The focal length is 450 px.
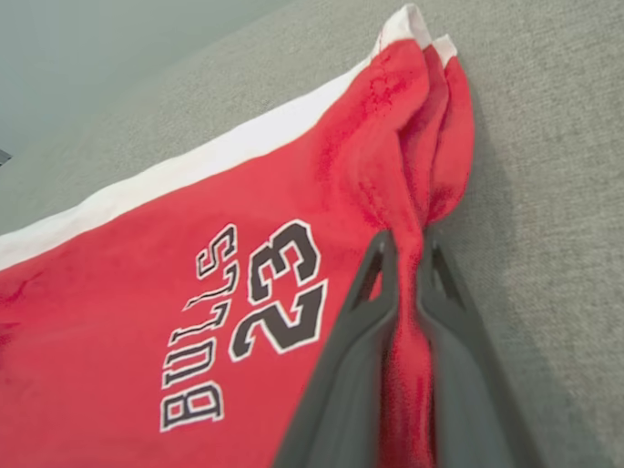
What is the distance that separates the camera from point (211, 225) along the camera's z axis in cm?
17.6

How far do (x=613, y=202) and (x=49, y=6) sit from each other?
0.793 m

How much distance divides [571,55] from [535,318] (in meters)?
0.086

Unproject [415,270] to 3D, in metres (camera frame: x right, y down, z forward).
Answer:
(0.022, 0.008, 0.092)

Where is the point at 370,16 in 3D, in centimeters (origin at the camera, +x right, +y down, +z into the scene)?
(2.8, -10.8, 21.5)

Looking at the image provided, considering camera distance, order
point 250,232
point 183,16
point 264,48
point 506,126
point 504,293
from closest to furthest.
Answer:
1. point 504,293
2. point 506,126
3. point 250,232
4. point 264,48
5. point 183,16

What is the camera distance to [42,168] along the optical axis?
0.421m

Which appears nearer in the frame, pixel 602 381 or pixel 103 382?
pixel 602 381

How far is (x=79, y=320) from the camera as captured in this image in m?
0.200

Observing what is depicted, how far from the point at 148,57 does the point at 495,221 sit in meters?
0.732

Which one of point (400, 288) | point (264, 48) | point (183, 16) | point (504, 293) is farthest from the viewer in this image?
point (183, 16)

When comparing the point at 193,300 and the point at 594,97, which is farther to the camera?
the point at 193,300

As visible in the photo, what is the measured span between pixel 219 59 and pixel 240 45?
1.7 cm

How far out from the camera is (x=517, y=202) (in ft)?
0.390

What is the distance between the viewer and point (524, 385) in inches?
3.98

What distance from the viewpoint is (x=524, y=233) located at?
0.114 meters

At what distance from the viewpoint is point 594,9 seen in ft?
0.430

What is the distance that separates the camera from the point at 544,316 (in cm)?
10.3

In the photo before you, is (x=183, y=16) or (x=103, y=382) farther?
(x=183, y=16)

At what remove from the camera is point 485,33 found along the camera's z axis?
156mm

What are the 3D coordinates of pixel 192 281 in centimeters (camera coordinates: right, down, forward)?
(-4.2, 1.7, 17.1)

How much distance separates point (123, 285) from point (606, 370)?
0.173 m

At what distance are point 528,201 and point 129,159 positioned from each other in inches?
10.31
